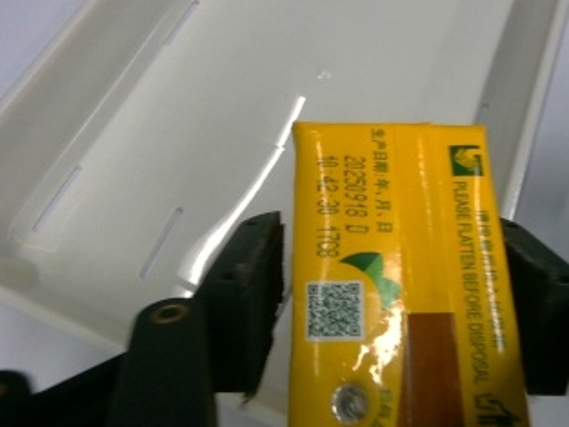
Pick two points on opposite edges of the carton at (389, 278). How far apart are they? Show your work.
Actual size ≈ 3.8 cm
Edge pixels: (293, 278), (508, 278)
Size in the image = 508 - 293 = 215 px
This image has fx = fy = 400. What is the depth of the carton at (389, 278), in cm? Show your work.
Distance = focal length × actual size / size in the image = 400 × 3.8 / 215 = 7.1 cm
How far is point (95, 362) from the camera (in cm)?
16.3
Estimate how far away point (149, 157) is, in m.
0.195
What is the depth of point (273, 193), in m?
0.192
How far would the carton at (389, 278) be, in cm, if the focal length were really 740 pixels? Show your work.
Distance = focal length × actual size / size in the image = 740 × 3.8 / 215 = 13.1 cm
